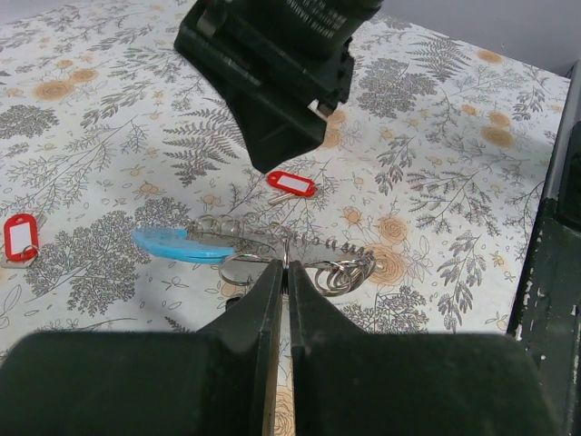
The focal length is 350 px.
gripper tip distance to the red tag near x=21, y=231	0.253 meters
the cloth near x=120, y=141 left/right of gripper	left
